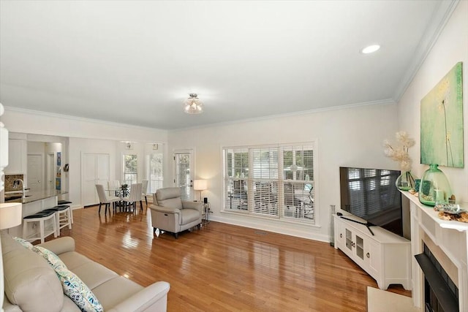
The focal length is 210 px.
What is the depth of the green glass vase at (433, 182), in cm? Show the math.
Opposite edges: (434, 163), (434, 206)
Actual size ≈ 27.8 cm
Size in pixels = 206 − 163 = 43 px
Depth = focal length × actual size ÷ size in pixels = 210 × 27.8 ÷ 43 = 135.8 cm
